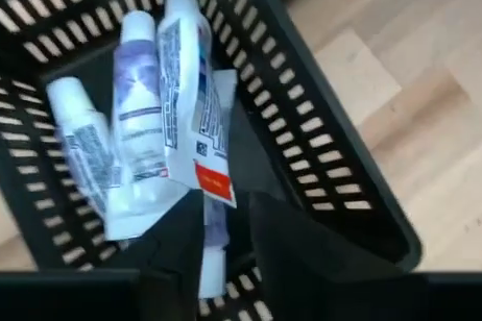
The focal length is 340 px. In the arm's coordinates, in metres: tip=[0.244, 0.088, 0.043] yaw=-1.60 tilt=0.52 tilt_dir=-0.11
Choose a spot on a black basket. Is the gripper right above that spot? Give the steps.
Black basket: pixel (22, 30)
Spot straight below the gripper: (222, 207)
Offset right in the picture ≈ -0.080 m
Offset up in the picture ≈ 0.071 m
Picture right, in the arm's axes = (cos(yaw), sin(yaw)) = (cos(-1.60), sin(-1.60)) = (-0.029, -1.000)
Picture up, in the arm's axes = (-sin(yaw), cos(yaw)) = (1.000, -0.029)
Move = offset right × picture right + offset up × picture up = -0.080 × (-0.029, -1.000) + 0.071 × (1.000, -0.029) = (0.073, 0.078) m
Goal = tip + move = (0.244, 0.088) + (0.073, 0.078) = (0.317, 0.166) m
Distance to move = √(0.073² + 0.078²) = 0.107 m
Lined up (within 0.02 m)? 0.107 ≥ 0.02, so no
